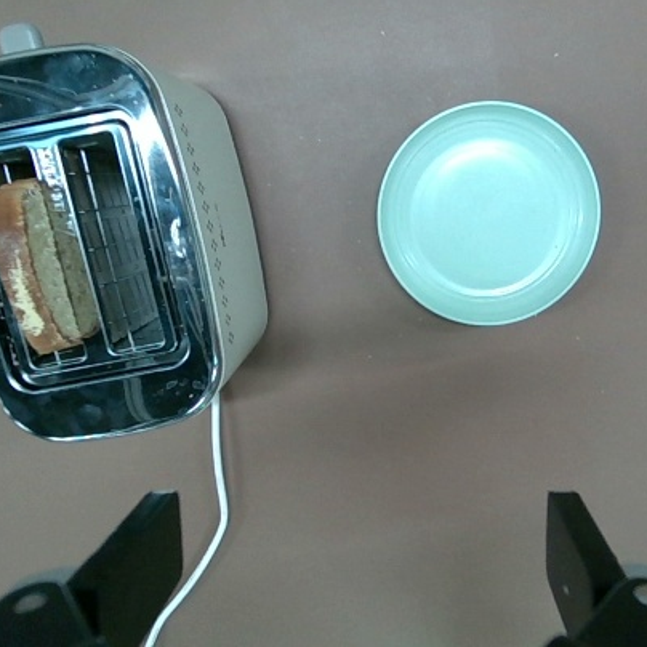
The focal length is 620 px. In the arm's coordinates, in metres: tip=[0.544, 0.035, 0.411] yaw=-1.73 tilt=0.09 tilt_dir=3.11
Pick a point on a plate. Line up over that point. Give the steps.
Plate: pixel (490, 191)
Going straight down, the gripper lands at: (388, 263)
Offset right in the picture ~ 0.094 m
Offset up in the picture ~ 0.061 m
Picture right, in the arm's axes = (cos(yaw), sin(yaw)) = (cos(-1.73), sin(-1.73)) = (-0.159, -0.987)
Picture up, in the arm's axes = (-sin(yaw), cos(yaw)) = (0.987, -0.159)
Move = offset right * picture right + offset up * picture up = 0.094 * (-0.159, -0.987) + 0.061 * (0.987, -0.159) = (0.045, -0.102) m
New position = tip + move = (0.544, 0.035) + (0.045, -0.102) = (0.589, -0.067) m
Distance to move = sqrt(0.045**2 + (-0.102)**2) = 0.111 m
Already lined up (within 0.02 m)? 0.111 >= 0.02, so no
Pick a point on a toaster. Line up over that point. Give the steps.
Toaster: pixel (128, 146)
Going straight down, the gripper lands at: (388, 263)
Offset right in the picture ~ -0.154 m
Offset up in the picture ~ 0.103 m
Picture right, in the arm's axes = (cos(yaw), sin(yaw)) = (cos(-1.73), sin(-1.73)) = (-0.159, -0.987)
Picture up, in the arm's axes = (-sin(yaw), cos(yaw)) = (0.987, -0.159)
Move = offset right * picture right + offset up * picture up = -0.154 * (-0.159, -0.987) + 0.103 * (0.987, -0.159) = (0.126, 0.136) m
New position = tip + move = (0.544, 0.035) + (0.126, 0.136) = (0.670, 0.171) m
Distance to move = sqrt(0.126**2 + 0.136**2) = 0.185 m
Already lined up (within 0.02 m)? 0.185 >= 0.02, so no
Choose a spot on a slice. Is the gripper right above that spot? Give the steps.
Slice: pixel (36, 250)
Going straight down, the gripper lands at: (388, 263)
Offset right in the picture ~ -0.197 m
Offset up in the picture ~ 0.044 m
Picture right, in the arm's axes = (cos(yaw), sin(yaw)) = (cos(-1.73), sin(-1.73)) = (-0.159, -0.987)
Picture up, in the arm's axes = (-sin(yaw), cos(yaw)) = (0.987, -0.159)
Move = offset right * picture right + offset up * picture up = -0.197 * (-0.159, -0.987) + 0.044 * (0.987, -0.159) = (0.075, 0.187) m
New position = tip + move = (0.544, 0.035) + (0.075, 0.187) = (0.619, 0.222) m
Distance to move = sqrt(0.075**2 + 0.187**2) = 0.201 m
Lined up (within 0.02 m)? 0.201 >= 0.02, so no
